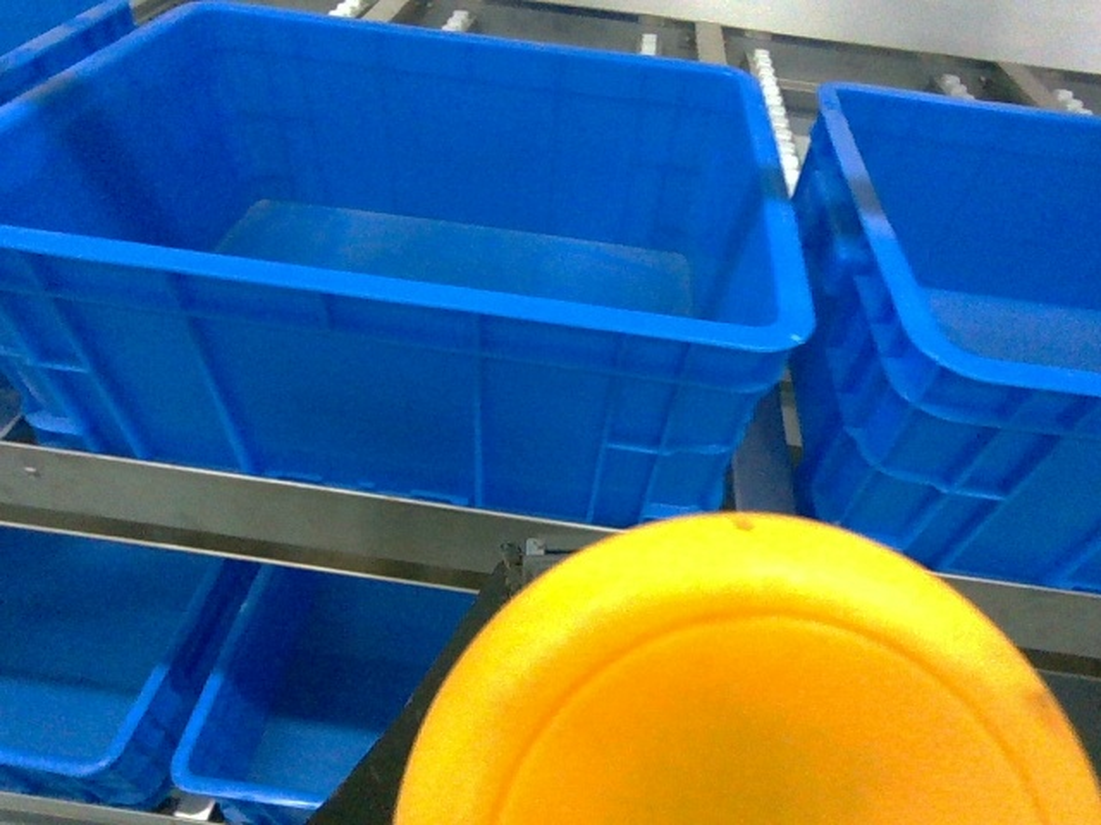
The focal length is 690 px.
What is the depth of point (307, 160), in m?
0.580
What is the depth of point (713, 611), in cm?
6.9
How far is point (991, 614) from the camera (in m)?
0.399
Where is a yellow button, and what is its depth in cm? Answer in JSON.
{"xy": [757, 690], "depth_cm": 6.9}
